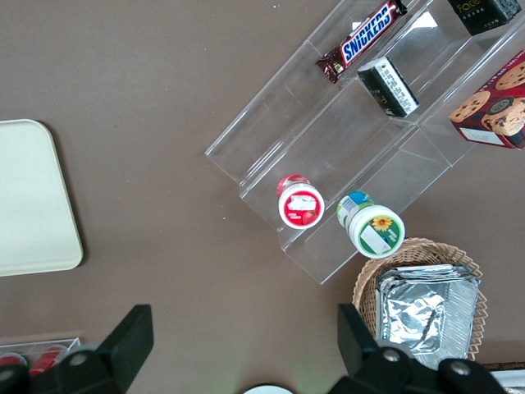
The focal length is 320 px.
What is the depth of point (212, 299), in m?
0.606
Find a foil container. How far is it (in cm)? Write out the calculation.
Pixel: (425, 301)
Endpoints: (377, 316), (472, 316)
Size in the image = 472 - 377 = 95 px
Physical size ≈ 16.8 cm
Distance = focal length · physical size / size in the image = 320 · 16.8 / 95 = 56.6 cm
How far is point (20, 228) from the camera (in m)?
0.552
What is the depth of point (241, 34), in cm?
48.2
